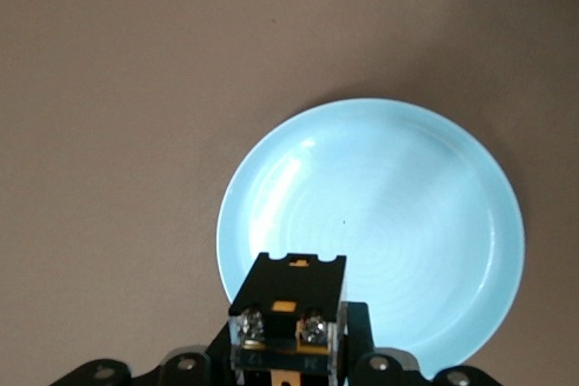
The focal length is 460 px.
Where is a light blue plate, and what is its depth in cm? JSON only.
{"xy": [378, 182], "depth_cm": 27.6}
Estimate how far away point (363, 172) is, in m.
0.275
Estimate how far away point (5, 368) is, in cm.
32.9
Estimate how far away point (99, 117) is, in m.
0.289
